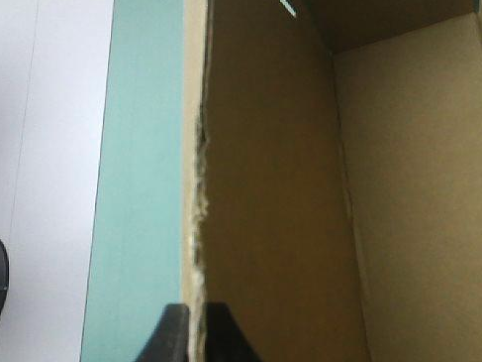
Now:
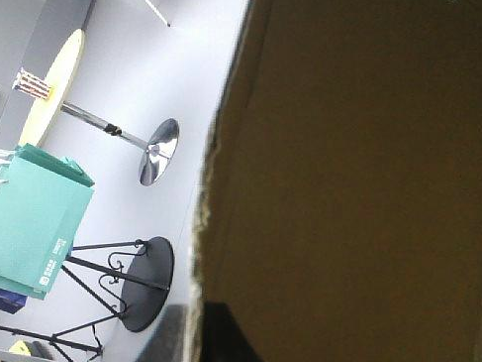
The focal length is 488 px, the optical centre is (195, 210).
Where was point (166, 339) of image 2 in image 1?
on the gripper
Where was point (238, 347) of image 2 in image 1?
on the gripper
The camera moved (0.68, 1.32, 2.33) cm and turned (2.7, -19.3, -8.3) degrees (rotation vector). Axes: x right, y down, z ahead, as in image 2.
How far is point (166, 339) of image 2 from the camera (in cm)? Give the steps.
In image 1: it moves with the camera, so can't triangulate
Depth ≈ 9.6 cm
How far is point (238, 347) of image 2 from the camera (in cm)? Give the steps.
In image 1: it moves with the camera, so can't triangulate
Depth ≈ 9.4 cm
